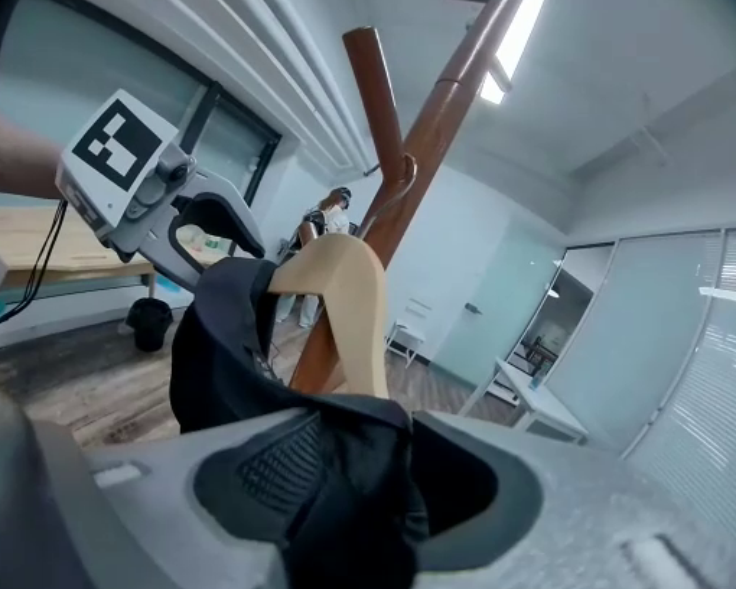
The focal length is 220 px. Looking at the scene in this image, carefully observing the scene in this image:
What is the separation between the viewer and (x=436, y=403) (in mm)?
2124

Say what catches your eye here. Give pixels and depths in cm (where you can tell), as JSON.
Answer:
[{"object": "hanger", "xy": [352, 303]}, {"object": "rack", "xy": [439, 116], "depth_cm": 14.2}]

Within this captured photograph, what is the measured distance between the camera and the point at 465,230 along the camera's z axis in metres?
2.663

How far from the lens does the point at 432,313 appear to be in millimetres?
2854

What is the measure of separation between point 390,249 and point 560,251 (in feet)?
11.240

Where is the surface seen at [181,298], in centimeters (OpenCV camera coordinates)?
(-170.4, 1.0, 162.3)

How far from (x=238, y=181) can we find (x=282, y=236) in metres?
0.842

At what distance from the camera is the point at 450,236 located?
271.1 centimetres

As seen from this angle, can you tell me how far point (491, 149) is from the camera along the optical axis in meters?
2.495

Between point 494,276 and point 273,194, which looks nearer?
point 273,194

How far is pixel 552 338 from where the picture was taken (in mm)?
3497

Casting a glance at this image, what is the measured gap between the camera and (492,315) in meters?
2.667

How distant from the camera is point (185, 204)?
15.9 cm

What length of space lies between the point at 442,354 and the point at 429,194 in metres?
2.156

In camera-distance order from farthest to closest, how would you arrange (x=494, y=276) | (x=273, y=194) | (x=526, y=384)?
(x=494, y=276)
(x=273, y=194)
(x=526, y=384)

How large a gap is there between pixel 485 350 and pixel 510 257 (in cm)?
126.4

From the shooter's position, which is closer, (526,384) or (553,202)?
(526,384)

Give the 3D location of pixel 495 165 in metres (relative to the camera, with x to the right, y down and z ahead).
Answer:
(1.717, -1.754, 2.508)
